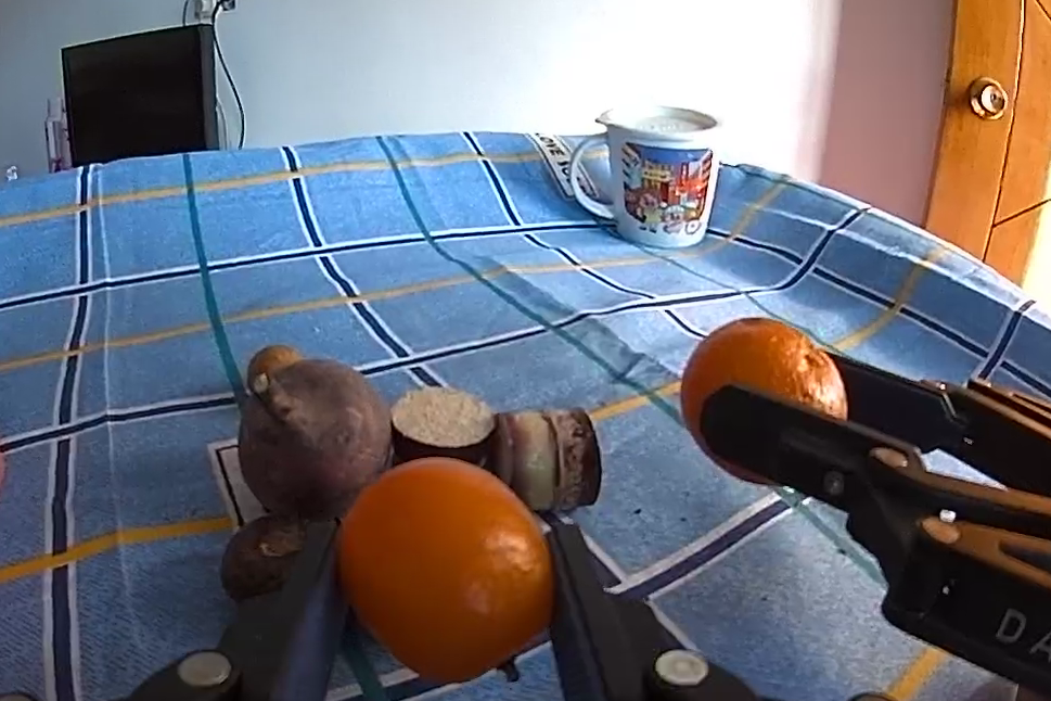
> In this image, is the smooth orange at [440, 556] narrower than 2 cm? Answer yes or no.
no
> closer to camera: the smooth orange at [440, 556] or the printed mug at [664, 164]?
smooth orange
